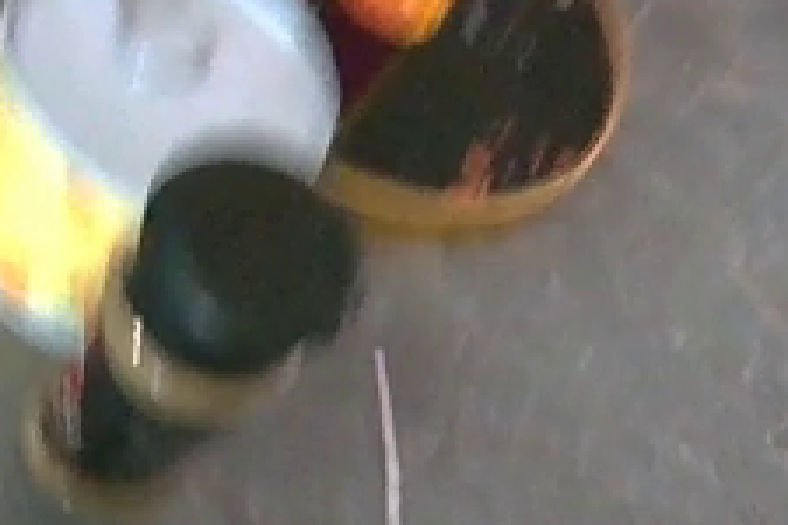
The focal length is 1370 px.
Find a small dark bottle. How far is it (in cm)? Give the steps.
Location: (236, 281)
Opposite edges: (107, 296), (271, 398)
Span in the image = sqrt((271 - 107)^2 + (398 - 296)^2) = 193 px
True span: about 3.5 cm
Distance from the camera = focal length * true span / span in the image = 1370 * 3.5 / 193 = 24.8 cm
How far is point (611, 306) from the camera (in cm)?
41.2
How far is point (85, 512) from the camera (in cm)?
31.4
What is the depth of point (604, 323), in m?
0.408
